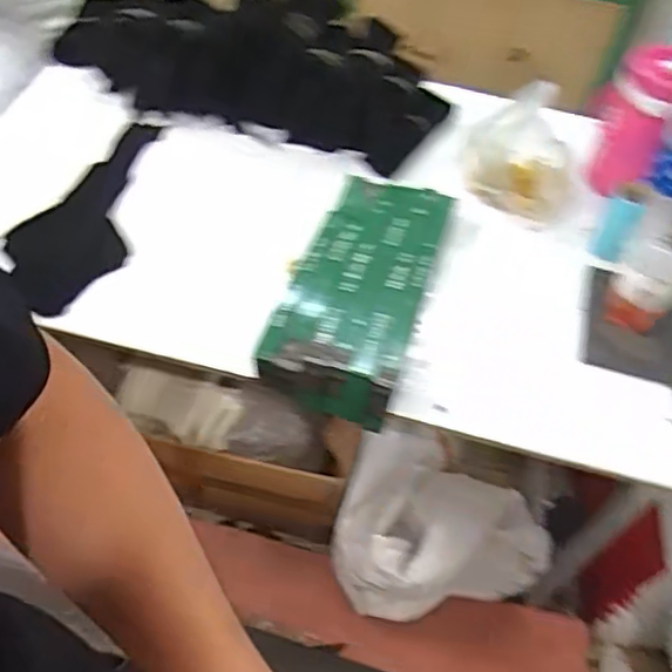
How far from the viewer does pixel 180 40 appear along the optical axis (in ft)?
4.436

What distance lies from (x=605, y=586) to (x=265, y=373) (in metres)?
0.887

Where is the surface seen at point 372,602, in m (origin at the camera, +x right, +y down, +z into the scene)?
(0.072, 0.528, 1.413)

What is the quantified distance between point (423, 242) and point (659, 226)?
0.359m

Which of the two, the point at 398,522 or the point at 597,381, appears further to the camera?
the point at 398,522

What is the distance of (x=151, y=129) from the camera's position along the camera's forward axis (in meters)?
1.361

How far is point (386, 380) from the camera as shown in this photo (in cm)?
92.0

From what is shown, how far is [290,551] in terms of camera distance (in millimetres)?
1555

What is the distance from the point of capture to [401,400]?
1010 millimetres

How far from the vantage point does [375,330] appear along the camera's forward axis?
96.3cm

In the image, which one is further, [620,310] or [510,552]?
[510,552]

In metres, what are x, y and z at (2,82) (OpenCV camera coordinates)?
(-1.028, -0.782, 2.192)

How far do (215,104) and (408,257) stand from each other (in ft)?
1.789

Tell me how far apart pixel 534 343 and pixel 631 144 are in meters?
0.372

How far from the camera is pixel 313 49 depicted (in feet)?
4.325

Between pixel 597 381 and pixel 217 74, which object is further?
pixel 217 74

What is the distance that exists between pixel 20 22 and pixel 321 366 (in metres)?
1.766

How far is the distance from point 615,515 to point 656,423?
20.5cm

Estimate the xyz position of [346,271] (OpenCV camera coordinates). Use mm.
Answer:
(16, -98, 1073)

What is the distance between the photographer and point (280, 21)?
1.298 metres

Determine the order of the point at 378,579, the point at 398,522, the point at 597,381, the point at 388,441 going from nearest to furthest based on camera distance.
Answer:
the point at 597,381 < the point at 378,579 < the point at 398,522 < the point at 388,441

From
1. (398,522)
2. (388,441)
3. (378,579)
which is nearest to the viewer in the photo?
(378,579)

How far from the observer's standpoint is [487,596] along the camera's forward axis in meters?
1.481
